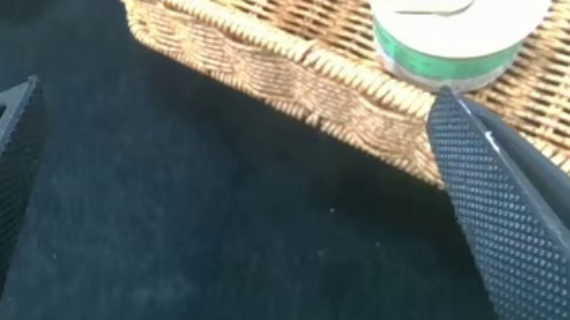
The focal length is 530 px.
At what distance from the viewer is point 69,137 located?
268 mm

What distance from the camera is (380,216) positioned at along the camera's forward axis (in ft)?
0.776

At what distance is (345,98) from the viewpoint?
0.213 metres

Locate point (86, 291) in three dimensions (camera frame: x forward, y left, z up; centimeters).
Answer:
(23.7, 9.2, -6.1)

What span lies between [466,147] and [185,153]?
170mm

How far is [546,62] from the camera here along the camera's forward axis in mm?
250

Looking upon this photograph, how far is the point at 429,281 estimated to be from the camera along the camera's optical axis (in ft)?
0.740

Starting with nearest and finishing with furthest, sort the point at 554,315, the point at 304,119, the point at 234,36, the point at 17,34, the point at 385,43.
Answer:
the point at 554,315, the point at 234,36, the point at 385,43, the point at 304,119, the point at 17,34

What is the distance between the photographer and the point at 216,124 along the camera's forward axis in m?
0.260

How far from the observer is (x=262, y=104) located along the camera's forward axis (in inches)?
10.26

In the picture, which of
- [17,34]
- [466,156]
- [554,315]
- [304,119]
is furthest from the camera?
[17,34]

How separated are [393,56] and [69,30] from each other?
0.611ft

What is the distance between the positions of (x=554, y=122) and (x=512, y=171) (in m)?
0.164

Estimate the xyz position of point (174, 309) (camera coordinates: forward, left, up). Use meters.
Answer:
(0.231, 0.049, -0.065)

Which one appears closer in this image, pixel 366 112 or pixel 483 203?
pixel 483 203

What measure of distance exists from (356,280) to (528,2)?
0.417ft

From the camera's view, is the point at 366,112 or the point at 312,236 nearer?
the point at 366,112

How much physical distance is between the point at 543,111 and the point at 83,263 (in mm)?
215

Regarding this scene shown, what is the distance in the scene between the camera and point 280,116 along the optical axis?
25.8cm

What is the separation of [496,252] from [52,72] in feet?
0.850

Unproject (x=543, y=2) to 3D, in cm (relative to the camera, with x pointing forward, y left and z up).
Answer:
(21.2, -9.6, 6.0)

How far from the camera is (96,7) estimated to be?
296 millimetres

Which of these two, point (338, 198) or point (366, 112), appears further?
point (338, 198)
